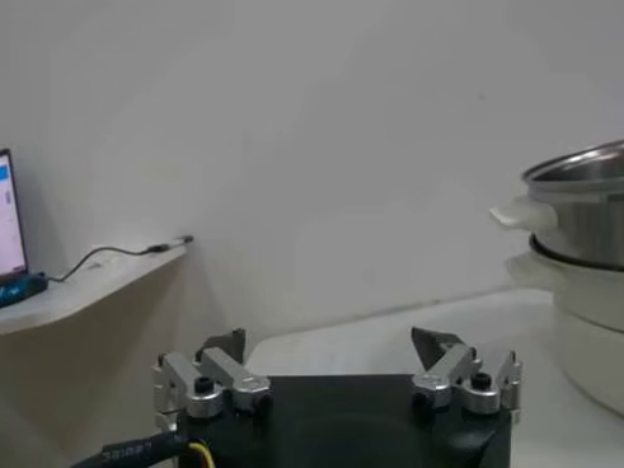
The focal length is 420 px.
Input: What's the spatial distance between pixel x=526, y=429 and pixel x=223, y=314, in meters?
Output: ~0.559 meters
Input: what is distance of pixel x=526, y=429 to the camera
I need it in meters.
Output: ~0.388 meters
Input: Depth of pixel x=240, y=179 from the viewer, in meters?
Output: ~0.749 meters
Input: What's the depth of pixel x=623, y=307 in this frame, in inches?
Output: ~13.1 inches
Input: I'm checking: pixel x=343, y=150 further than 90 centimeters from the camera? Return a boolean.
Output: false
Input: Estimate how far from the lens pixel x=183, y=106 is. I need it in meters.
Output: ~0.741 meters
